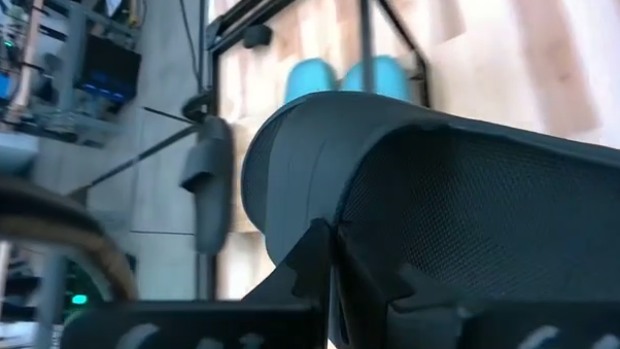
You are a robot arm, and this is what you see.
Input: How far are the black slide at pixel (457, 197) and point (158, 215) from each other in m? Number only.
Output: 2.79
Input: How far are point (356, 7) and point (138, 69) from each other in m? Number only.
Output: 3.28
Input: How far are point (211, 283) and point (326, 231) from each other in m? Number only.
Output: 0.58
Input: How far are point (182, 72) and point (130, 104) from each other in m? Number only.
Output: 0.97
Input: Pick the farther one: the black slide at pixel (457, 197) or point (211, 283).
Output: point (211, 283)
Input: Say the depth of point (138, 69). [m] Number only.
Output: 3.19
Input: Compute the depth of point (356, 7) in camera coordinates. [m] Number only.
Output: 0.51
